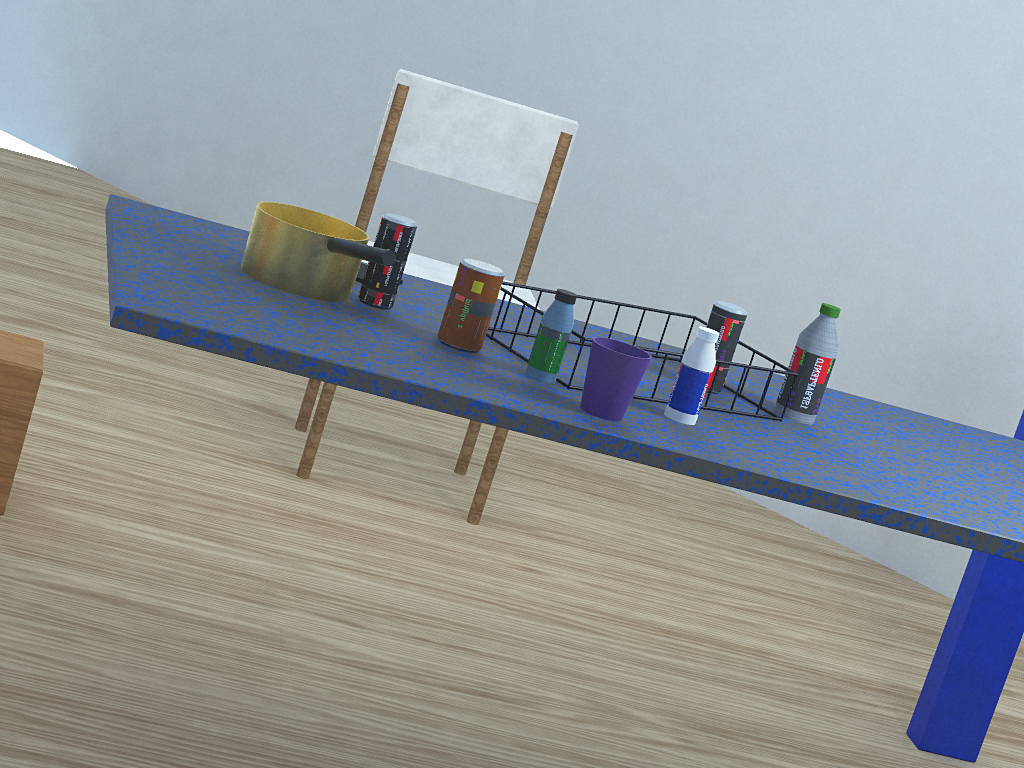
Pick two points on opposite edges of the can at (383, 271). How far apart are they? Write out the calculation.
Real size ≈ 13.8 cm
Endpoints: (373, 306), (401, 216)
Size in pixels = √((401 - 373)² + (306 - 216)²) = 94 px
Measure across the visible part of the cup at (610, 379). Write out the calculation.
Real size ≈ 7.2 cm
Endpoints: (586, 371), (636, 388)
Size in pixels = √((636 - 586)² + (388 - 371)²) = 53 px
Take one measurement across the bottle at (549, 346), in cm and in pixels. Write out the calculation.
Real size ≈ 13.1 cm
Endpoints: (539, 380), (567, 291)
Size in pixels = √((567 - 539)² + (380 - 291)²) = 93 px
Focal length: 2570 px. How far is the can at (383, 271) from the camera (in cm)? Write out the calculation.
Depth = focal length × real size / size in pixels = 2570 × 13.8 / 94 = 377.3 cm
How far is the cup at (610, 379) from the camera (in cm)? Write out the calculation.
Depth = focal length × real size / size in pixels = 2570 × 7.2 / 53 = 349.1 cm
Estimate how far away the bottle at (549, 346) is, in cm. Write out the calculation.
Depth = focal length × real size / size in pixels = 2570 × 13.1 / 93 = 362.0 cm
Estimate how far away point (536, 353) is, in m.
3.615
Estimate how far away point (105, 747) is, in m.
3.792
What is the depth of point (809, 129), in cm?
644.3
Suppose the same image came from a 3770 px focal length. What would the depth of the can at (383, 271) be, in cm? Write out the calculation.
Depth = focal length × real size / size in pixels = 3770 × 13.8 / 94 = 553.5 cm
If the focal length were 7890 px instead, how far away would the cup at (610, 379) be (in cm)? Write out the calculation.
Depth = focal length × real size / size in pixels = 7890 × 7.2 / 53 = 1071.8 cm
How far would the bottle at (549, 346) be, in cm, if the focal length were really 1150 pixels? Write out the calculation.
Depth = focal length × real size / size in pixels = 1150 × 13.1 / 93 = 162.0 cm
